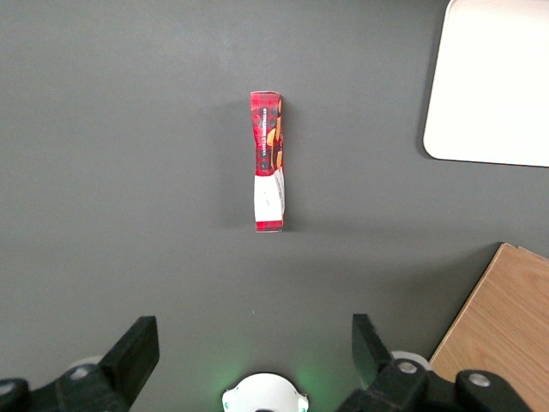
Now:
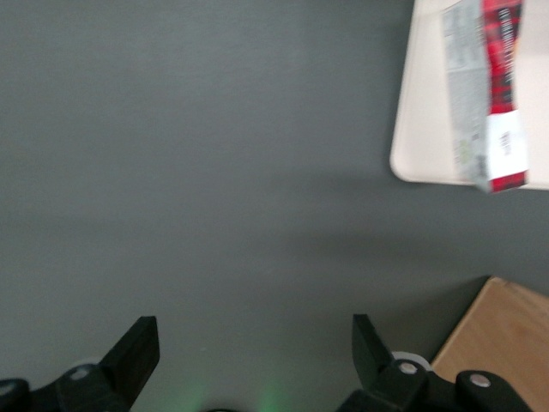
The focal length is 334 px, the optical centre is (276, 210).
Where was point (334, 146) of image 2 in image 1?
[377, 128]
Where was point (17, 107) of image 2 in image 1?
[115, 92]
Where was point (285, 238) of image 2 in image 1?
[332, 207]
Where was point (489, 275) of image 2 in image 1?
[501, 242]
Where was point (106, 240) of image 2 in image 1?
[177, 209]
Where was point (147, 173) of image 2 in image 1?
[219, 149]
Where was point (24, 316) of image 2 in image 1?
[94, 280]
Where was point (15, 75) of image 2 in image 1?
[117, 66]
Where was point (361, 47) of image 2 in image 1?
[400, 49]
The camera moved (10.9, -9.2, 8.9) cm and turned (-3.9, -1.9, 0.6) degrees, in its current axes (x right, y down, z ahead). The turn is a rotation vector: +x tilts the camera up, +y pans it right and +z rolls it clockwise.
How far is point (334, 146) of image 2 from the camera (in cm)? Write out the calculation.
In image 1: (377, 128)
Lens distortion: small
Without the rotation = (377, 128) rotated by (3.9, 1.9, -0.6) degrees = (390, 101)
Parallax in x = 390 − 334 = 56 px
Pixels from centre = 390 − 276 = 114 px
Depth = (focal length × move right − pixels from centre × move ahead) / parallax = (334 × 10.9 − 114 × 8.9) / 56 = (3640.6 − 1014.6) / 56 = 2626 / 56 = 46.9 cm
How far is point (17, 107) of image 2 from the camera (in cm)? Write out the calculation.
In image 1: (115, 92)
Lens distortion: small
Without the rotation = (115, 92) rotated by (3.9, 1.9, -0.6) degrees = (123, 70)
Parallax in x = 123 − 17 = 106 px
Pixels from centre = 123 − 276 = -153 px
Depth = (focal length × move right − pixels from centre × move ahead) / parallax = (334 × 10.9 − (-153) × 8.9) / 106 = (3640.6 − (-1361.7)) / 106 = 5002.3 / 106 = 47.2 cm
